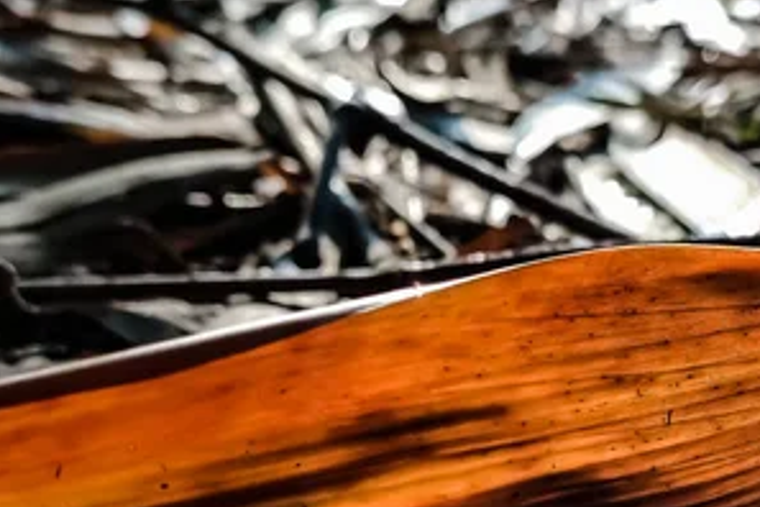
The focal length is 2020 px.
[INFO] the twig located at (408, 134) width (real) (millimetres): 5
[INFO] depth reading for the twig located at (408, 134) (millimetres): 464
